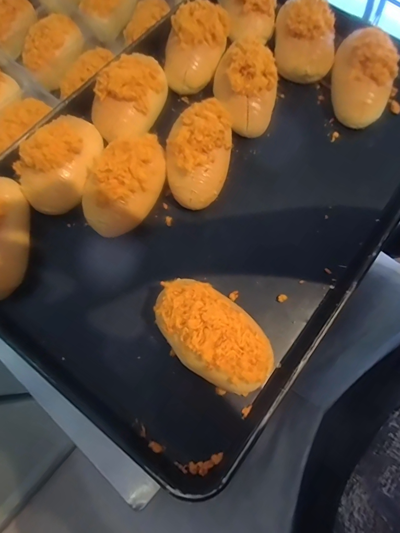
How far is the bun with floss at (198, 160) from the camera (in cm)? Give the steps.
Edge pixels: (200, 101), (199, 210)
Real size: about 12.5 cm
Size in pixels = sqrt((200 - 199)^2 + (210 - 101)^2) = 109 px
Focal length: about 320 px
Distance = focal length * real size / size in pixels = 320 * 12.5 / 109 = 36.7 cm
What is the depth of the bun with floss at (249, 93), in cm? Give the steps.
Edge pixels: (248, 37), (248, 138)
Real size: about 12.5 cm
Size in pixels = 138 - 37 = 101 px
Distance = focal length * real size / size in pixels = 320 * 12.5 / 101 = 39.6 cm
